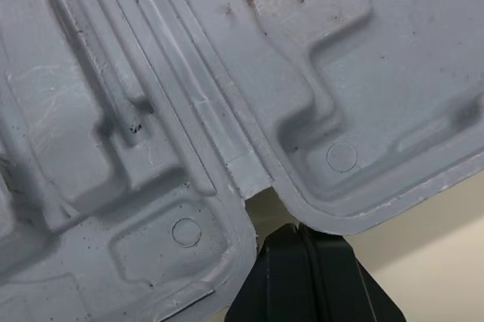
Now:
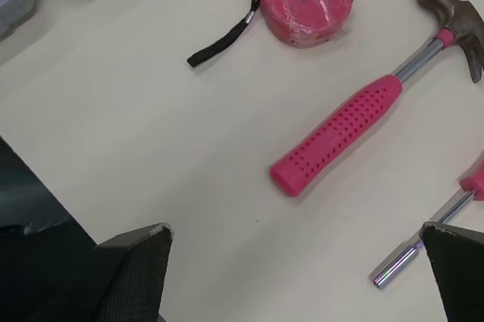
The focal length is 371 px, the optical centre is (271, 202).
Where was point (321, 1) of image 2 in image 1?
out of view
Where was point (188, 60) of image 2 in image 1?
out of view
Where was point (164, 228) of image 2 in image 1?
on the gripper
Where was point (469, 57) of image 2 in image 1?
out of view
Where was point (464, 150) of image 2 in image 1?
out of view
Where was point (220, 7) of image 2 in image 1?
out of view
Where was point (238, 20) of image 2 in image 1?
out of view
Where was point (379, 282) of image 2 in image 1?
out of view
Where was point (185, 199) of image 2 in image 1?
out of view
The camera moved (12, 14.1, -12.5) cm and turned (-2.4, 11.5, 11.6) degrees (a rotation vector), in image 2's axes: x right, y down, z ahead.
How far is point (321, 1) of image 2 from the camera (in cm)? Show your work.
Same point in image 1: out of view, so can't triangulate
Depth: about 22.7 cm
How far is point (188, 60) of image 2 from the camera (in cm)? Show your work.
Same point in image 1: out of view, so can't triangulate
Depth: about 23.0 cm
